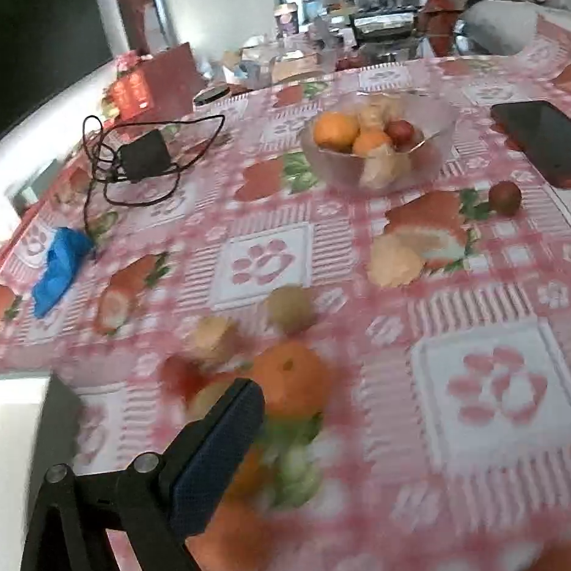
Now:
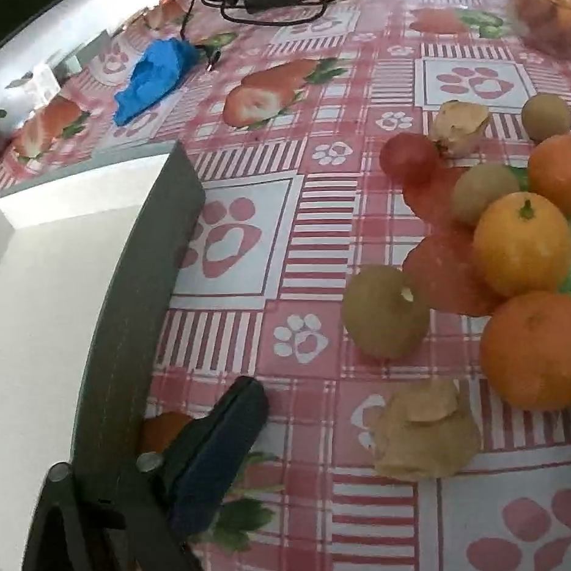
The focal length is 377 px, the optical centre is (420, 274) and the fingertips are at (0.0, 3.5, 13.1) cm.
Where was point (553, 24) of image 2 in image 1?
[350, 162]
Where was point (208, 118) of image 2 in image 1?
[86, 323]
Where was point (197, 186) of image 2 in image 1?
[73, 396]
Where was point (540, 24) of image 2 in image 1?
[339, 165]
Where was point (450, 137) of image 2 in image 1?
[200, 355]
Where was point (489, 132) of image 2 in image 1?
[250, 330]
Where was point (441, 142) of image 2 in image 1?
[194, 361]
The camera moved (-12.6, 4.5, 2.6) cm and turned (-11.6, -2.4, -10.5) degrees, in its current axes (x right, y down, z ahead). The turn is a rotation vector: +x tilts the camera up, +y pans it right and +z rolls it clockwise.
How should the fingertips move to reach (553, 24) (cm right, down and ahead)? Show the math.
Same point in image 1: (350, 162)
Lens distortion: too large to triangulate
Depth by eye ≈ 21.5 cm
Right of the camera ≈ 9.6 cm
Down from the camera ≈ -18.0 cm
Offset = (right, down, depth) - fingertips = (9.6, -18.0, 21.5) - (0.0, 3.5, 13.1) = (9.6, -21.5, 8.4) cm
Between the fingers? no
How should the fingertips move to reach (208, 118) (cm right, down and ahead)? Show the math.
Same point in image 1: (86, 323)
Lens distortion: too large to triangulate
Depth by eye ≈ 19.7 cm
Right of the camera ≈ -13.5 cm
Down from the camera ≈ -9.9 cm
Offset = (right, down, depth) - fingertips = (-13.5, -9.9, 19.7) - (0.0, 3.5, 13.1) = (-13.5, -13.4, 6.6) cm
Between the fingers? no
